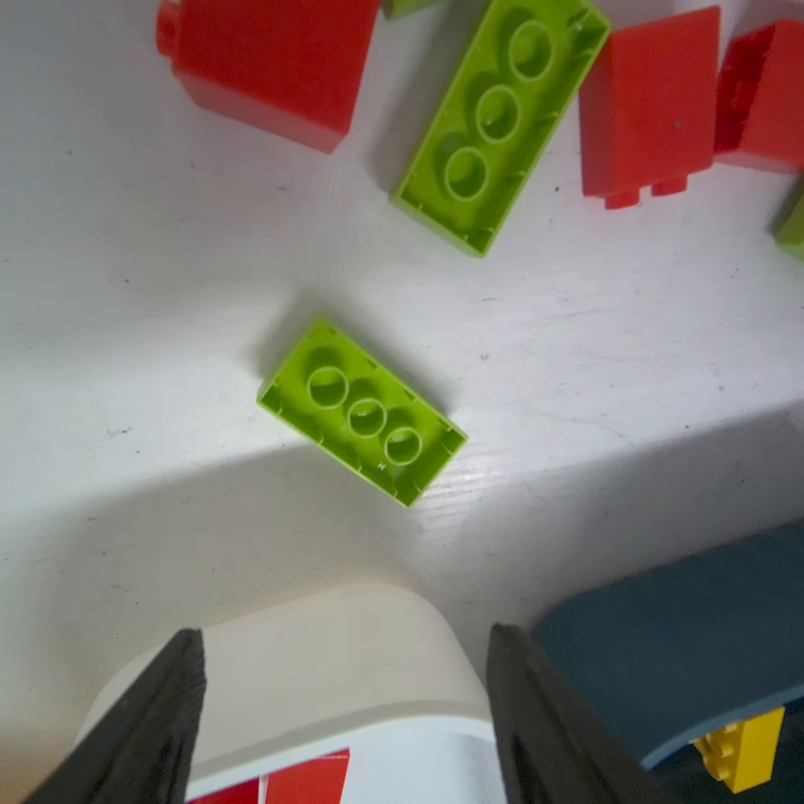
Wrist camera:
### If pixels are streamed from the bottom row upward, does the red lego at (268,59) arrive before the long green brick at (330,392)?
no

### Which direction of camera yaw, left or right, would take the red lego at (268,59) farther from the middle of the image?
right

